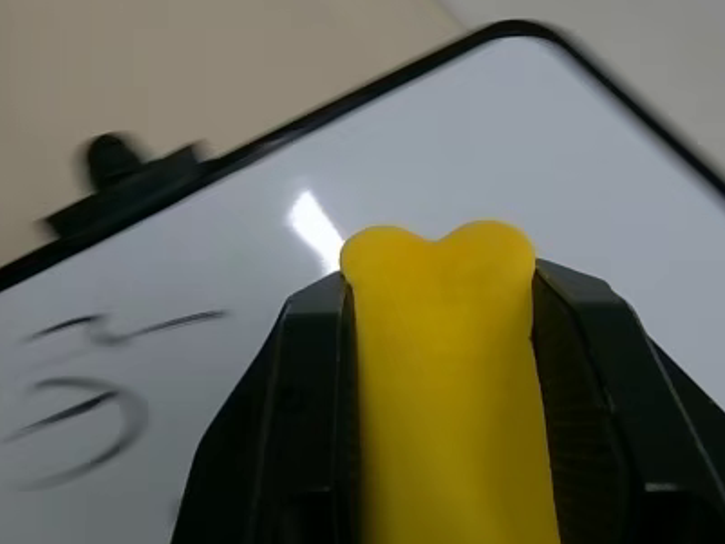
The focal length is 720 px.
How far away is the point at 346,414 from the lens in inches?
2.81

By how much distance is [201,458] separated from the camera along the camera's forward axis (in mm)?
67

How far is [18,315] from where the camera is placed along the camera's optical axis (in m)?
0.124

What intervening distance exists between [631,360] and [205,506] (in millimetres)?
44

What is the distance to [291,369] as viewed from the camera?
0.076 m

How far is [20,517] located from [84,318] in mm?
32

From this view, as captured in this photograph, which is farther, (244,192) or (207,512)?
(244,192)

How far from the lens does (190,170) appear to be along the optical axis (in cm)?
13.7

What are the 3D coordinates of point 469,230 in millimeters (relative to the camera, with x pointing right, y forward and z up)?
(16, 110, 6)

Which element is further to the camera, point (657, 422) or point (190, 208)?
point (190, 208)

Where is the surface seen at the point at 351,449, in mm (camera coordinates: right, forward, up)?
(-1, 70, -17)

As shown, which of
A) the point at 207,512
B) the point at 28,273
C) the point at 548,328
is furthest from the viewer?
the point at 28,273

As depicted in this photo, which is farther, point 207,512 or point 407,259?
point 407,259

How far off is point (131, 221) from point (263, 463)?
8.0 centimetres

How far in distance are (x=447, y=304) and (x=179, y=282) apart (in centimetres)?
5.1

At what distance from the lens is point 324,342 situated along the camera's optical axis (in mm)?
81

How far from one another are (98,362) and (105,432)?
0.012m

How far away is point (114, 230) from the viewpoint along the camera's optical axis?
0.433ft

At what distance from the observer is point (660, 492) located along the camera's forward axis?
62mm

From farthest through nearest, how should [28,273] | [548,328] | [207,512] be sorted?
[28,273], [548,328], [207,512]

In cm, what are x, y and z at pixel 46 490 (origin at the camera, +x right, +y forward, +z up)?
(-4.8, 11.1, -3.3)

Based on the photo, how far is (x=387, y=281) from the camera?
0.102 meters

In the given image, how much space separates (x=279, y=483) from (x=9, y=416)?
0.237ft
